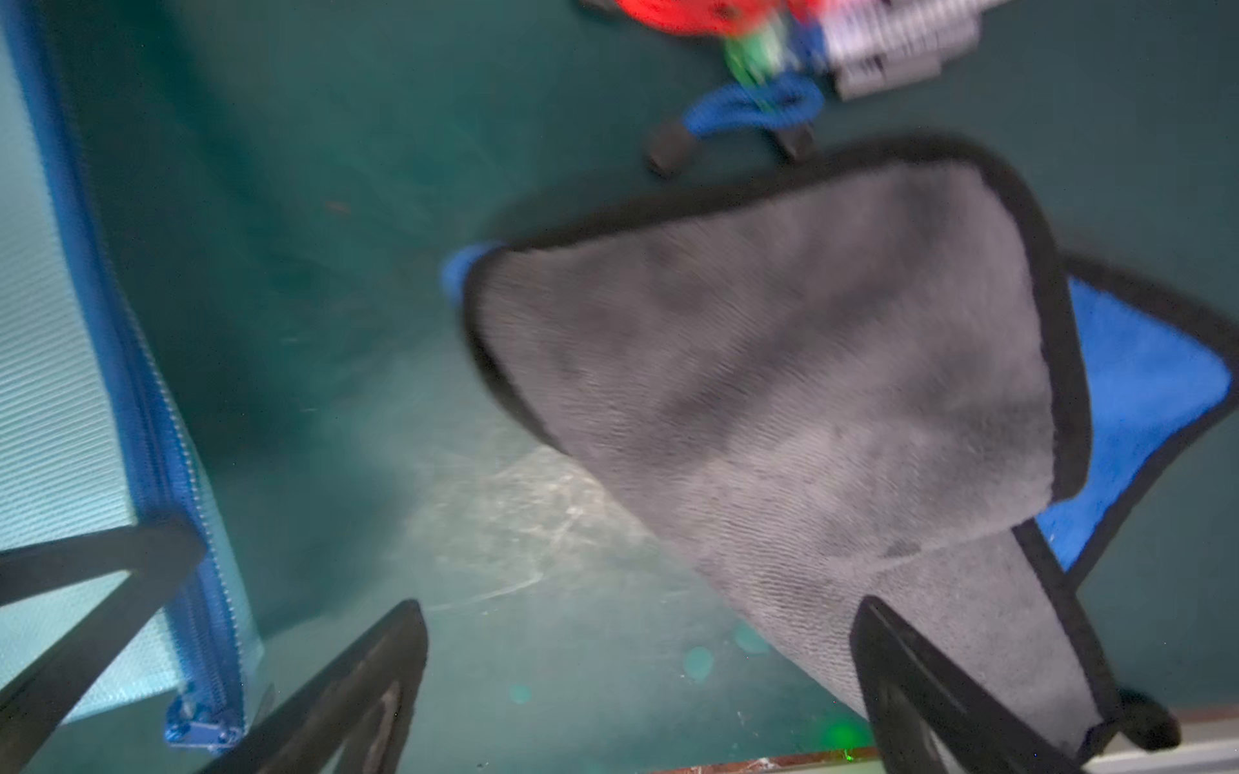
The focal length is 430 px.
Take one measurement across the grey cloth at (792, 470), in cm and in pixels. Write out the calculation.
Physical span ≈ 20.7 cm
Edge pixels: (731, 206), (846, 701)
Span in the image = √((846 − 731)² + (701 − 206)²) = 508 px
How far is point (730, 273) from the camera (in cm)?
15.8
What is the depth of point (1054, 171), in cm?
15.9
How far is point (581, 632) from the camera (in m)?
0.205
